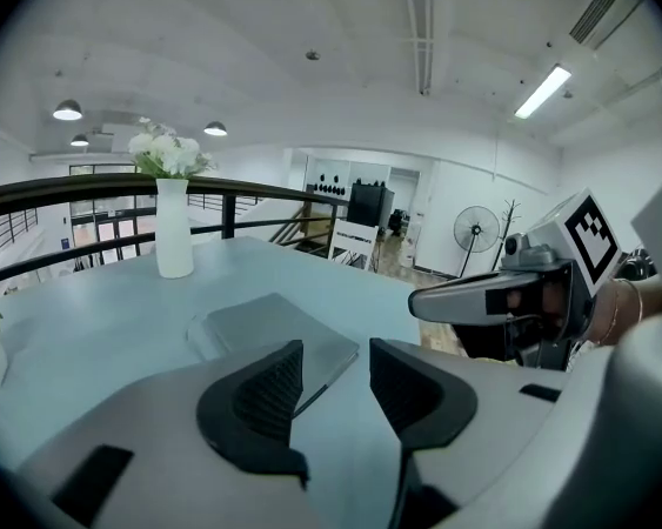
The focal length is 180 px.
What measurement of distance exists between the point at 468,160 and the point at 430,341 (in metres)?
3.133

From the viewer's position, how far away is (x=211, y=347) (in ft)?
0.743

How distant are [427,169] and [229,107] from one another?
5527 mm

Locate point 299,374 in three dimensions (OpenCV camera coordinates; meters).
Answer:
(-0.021, 0.071, 0.105)

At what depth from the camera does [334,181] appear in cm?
507.7

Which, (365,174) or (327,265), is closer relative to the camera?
(327,265)

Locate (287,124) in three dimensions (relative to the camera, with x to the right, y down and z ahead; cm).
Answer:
(-106.1, -329.4, 341.6)

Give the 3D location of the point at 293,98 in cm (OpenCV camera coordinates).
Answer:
(-92.7, -387.5, 312.6)

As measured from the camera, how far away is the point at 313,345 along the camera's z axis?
0.881 feet

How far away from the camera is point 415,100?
2.382 meters

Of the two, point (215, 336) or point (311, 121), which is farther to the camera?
point (311, 121)

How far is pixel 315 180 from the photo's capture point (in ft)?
17.337

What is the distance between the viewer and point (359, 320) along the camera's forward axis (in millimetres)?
370

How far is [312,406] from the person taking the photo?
0.606ft

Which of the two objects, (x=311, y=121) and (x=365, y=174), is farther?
(x=365, y=174)

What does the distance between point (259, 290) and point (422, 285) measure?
2750 millimetres

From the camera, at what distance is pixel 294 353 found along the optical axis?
0.099 metres

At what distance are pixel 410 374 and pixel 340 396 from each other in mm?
182

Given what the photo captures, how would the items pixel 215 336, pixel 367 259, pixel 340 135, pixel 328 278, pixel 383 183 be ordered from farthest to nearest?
pixel 383 183 > pixel 340 135 > pixel 367 259 > pixel 328 278 > pixel 215 336

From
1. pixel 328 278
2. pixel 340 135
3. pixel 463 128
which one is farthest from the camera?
pixel 340 135

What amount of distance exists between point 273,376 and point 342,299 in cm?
37.1

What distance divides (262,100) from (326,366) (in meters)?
5.517

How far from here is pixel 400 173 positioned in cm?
462.3
